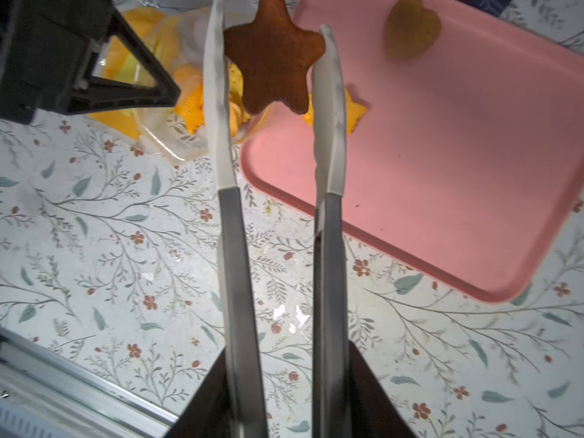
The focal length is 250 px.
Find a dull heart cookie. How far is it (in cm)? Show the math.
Location: (413, 32)
Edge pixels: (385, 30), (441, 30)
Apparent span = 441 - 385 = 56 px
True span ~ 5.0 cm
Distance = focal length * true span / apparent span = 250 * 5.0 / 56 = 22.3 cm
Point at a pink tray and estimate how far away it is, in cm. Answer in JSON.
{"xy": [466, 171], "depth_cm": 24.1}
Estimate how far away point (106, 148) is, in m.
0.282
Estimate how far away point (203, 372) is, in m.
0.293
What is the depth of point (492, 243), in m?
0.244
